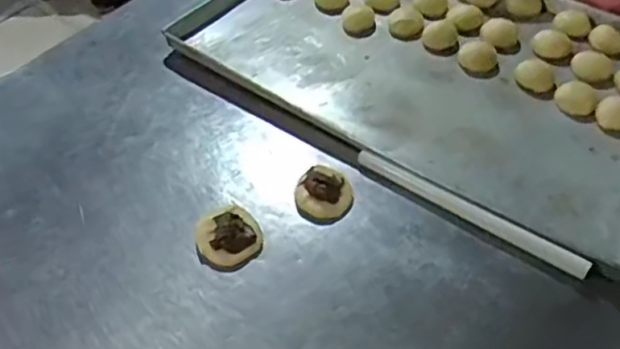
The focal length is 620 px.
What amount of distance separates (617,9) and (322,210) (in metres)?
0.605

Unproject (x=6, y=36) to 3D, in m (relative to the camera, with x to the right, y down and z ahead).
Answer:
(-1.171, -0.534, 2.384)

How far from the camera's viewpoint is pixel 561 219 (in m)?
0.725

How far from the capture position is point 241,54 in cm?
94.2

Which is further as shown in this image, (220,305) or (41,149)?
(41,149)

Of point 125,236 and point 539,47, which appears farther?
point 539,47

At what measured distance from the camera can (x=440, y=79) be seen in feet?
2.861

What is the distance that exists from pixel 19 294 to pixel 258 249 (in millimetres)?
265

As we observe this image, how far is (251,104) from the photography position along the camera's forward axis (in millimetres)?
871

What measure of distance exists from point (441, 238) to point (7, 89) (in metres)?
0.661

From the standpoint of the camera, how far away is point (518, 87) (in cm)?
87.3

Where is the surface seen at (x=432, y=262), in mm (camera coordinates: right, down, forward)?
(134, 96, 674)

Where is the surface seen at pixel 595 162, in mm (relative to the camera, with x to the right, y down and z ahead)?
(355, -16, 767)

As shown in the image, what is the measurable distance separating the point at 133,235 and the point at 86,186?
0.106 m

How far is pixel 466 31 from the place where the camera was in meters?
0.940

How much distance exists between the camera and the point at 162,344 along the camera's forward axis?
632 mm

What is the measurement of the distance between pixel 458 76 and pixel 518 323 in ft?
1.234

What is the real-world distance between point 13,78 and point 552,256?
0.788 m

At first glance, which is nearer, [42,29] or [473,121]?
[473,121]

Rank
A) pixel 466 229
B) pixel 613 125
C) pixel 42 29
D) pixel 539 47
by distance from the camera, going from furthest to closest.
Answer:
pixel 42 29 → pixel 539 47 → pixel 613 125 → pixel 466 229

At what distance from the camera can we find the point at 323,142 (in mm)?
811

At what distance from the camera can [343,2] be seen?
3.324 ft

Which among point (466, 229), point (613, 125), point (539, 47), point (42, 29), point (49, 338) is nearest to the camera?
point (49, 338)
